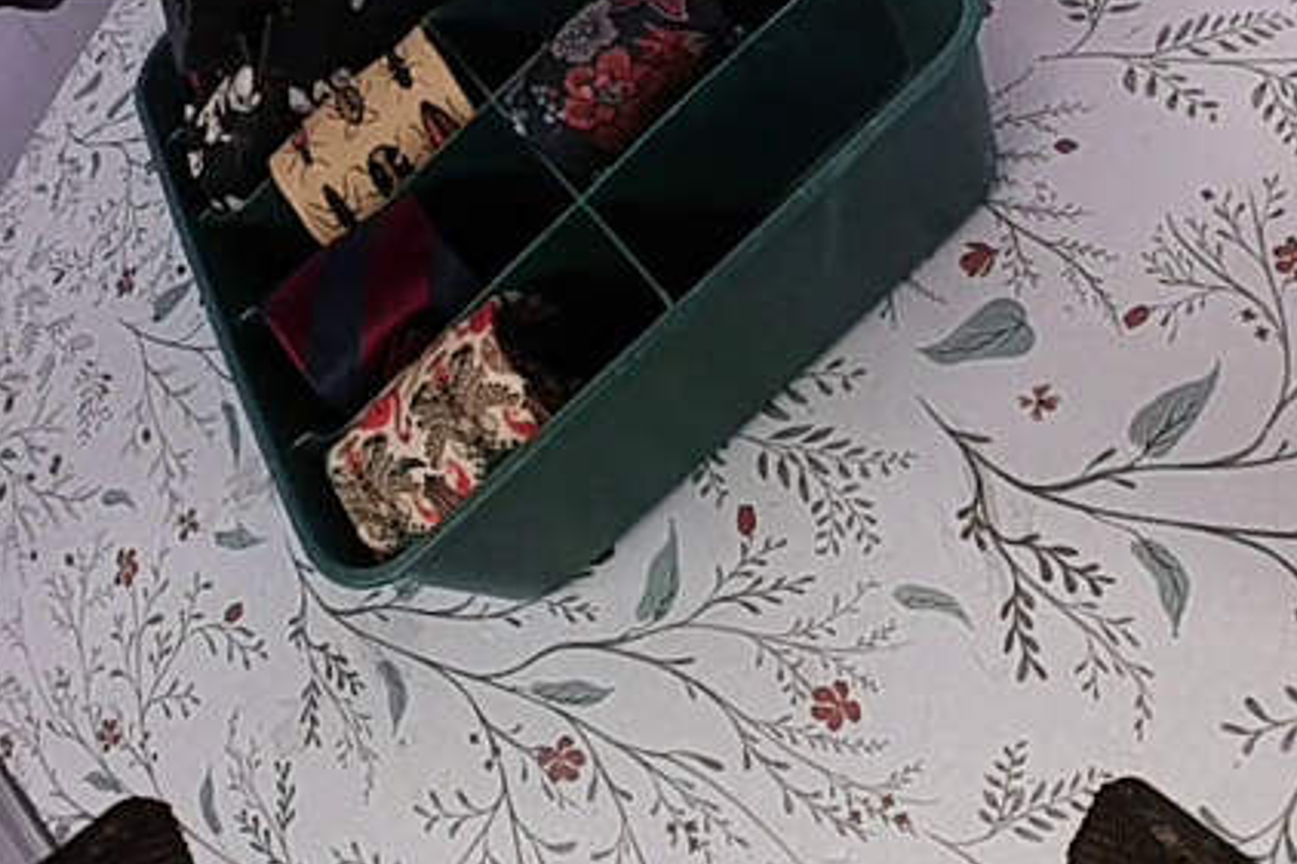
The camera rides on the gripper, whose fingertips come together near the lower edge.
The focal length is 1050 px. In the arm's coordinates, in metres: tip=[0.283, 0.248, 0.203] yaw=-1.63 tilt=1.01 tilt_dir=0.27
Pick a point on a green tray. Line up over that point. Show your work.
Green tray: at (883, 124)
Spot straight below the gripper: (975, 813)
Error right in the image: about 0.017 m (measured in the arm's xy plane; from this camera angle, the point appears left of the landing spot)
Error up in the image: about 0.154 m
Image right, in the arm's axes = (cos(yaw), sin(yaw)) = (cos(-1.63), sin(-1.63)) = (-0.059, -0.998)
Image up, in the arm's axes = (-sin(yaw), cos(yaw)) = (0.998, -0.059)
Move = error right * image right + error up * image up = 0.017 * (-0.059, -0.998) + 0.154 * (0.998, -0.059) = (0.153, -0.026) m
Target = tip + move = (0.283, 0.248) + (0.153, -0.026) = (0.436, 0.222) m
Length of the move = sqrt(0.153^2 + (-0.026)^2) = 0.155 m
Already lined up (within 0.02 m)? 0.155 >= 0.02, so no
